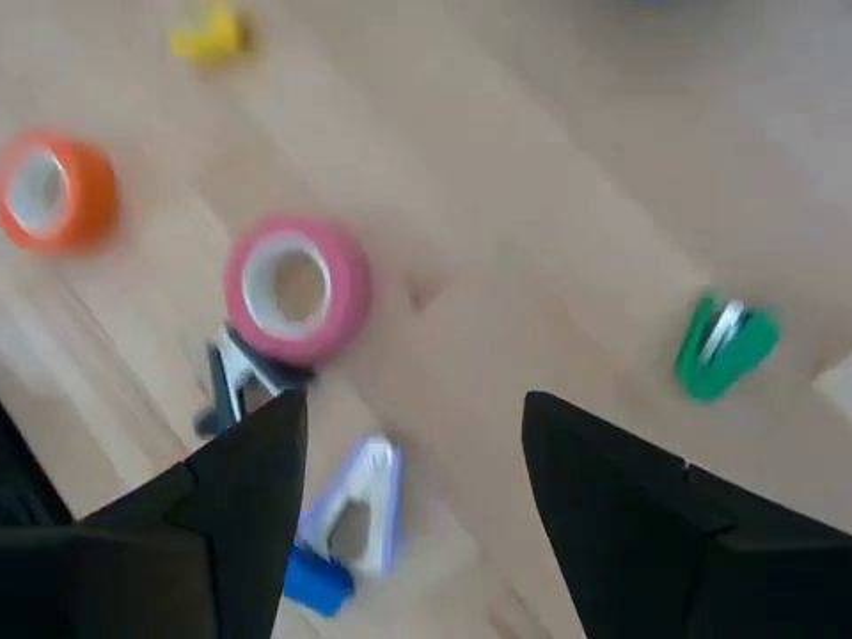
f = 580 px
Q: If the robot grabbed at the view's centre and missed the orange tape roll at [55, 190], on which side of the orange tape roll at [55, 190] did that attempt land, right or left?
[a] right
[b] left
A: a
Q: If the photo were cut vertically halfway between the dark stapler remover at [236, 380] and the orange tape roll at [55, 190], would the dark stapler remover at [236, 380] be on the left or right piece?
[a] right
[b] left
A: a
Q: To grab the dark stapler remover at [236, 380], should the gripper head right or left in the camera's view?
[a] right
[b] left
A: b
